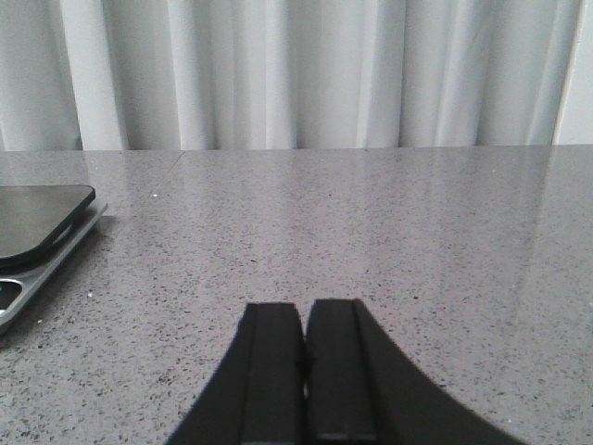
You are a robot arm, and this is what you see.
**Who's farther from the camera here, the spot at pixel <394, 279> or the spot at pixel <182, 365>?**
the spot at pixel <394, 279>

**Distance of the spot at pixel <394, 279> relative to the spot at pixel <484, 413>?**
126 millimeters

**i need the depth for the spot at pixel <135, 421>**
220 millimeters

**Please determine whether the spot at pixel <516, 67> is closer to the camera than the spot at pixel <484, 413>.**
no

